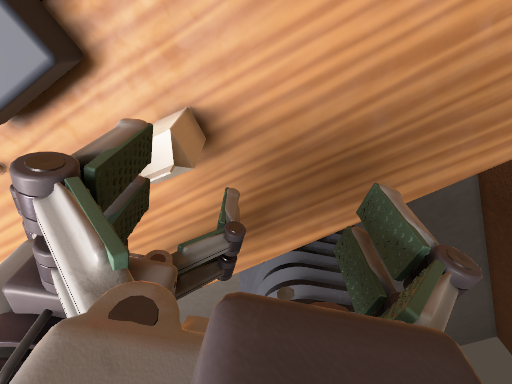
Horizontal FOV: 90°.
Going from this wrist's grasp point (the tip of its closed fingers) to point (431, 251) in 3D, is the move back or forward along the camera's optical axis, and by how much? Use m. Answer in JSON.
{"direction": "back", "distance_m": 0.041}

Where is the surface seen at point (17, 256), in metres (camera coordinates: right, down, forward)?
(-0.116, 0.031, 0.123)

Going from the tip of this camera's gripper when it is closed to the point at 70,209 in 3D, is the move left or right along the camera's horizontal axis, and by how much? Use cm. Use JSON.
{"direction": "left", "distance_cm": 4.6}

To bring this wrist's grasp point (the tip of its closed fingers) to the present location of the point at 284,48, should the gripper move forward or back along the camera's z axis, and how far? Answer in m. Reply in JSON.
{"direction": "forward", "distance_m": 0.162}

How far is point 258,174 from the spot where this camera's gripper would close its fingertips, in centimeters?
25.3

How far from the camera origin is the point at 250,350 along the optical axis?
0.024 meters

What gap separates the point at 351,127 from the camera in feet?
1.150

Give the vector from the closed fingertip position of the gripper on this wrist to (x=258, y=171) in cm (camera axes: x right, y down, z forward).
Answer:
(0.4, -3.3, 24.9)

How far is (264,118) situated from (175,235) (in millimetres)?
258

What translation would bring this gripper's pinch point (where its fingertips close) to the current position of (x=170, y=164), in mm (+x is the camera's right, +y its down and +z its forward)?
(-80, -28, 102)

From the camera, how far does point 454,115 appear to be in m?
0.344

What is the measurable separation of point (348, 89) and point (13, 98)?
0.380m

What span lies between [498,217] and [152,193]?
178.6 centimetres

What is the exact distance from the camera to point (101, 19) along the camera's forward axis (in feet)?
0.917

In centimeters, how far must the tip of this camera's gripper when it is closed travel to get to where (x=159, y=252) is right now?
6.6

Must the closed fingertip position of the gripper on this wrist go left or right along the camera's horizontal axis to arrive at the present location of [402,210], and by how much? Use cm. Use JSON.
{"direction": "right", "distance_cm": 6.3}

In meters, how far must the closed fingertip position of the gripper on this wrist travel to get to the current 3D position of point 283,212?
0.297

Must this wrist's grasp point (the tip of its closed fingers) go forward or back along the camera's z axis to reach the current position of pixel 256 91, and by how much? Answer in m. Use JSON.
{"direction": "forward", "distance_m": 0.187}

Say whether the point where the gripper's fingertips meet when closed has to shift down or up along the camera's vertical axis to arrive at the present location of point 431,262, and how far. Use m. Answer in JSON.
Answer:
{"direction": "down", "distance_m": 0.023}

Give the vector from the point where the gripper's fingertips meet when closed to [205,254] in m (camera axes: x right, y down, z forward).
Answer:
(-0.033, 0.038, 0.027)
